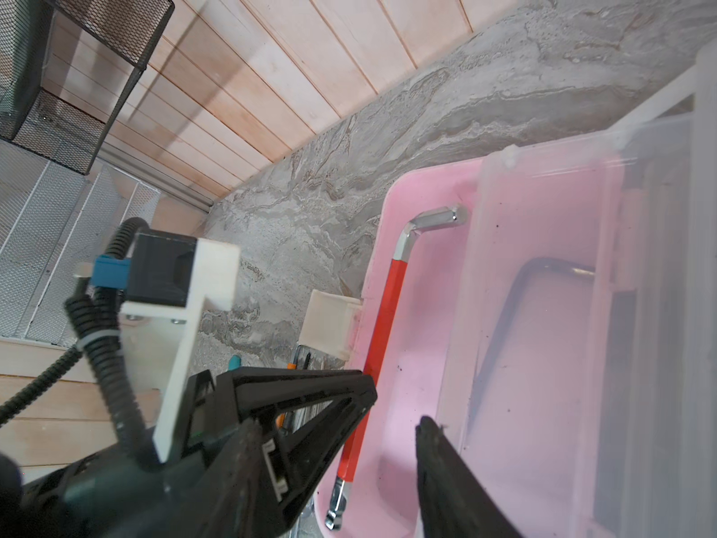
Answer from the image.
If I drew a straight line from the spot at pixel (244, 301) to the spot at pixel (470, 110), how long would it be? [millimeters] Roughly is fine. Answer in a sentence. The straight-line distance between the spot at pixel (244, 301) and the spot at pixel (470, 110) is 424mm.
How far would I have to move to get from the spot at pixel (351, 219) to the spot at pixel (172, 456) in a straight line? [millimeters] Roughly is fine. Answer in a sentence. A string stretched from the spot at pixel (351, 219) to the spot at pixel (172, 456) would measure 324mm.
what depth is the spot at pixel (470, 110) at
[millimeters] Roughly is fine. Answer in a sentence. The camera is separated from the spot at pixel (470, 110) by 335mm.
